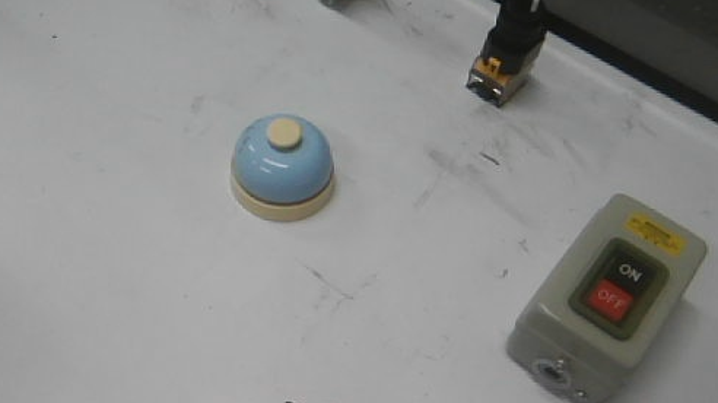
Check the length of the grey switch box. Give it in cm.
10.7 centimeters
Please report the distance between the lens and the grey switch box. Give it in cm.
34.1 centimeters
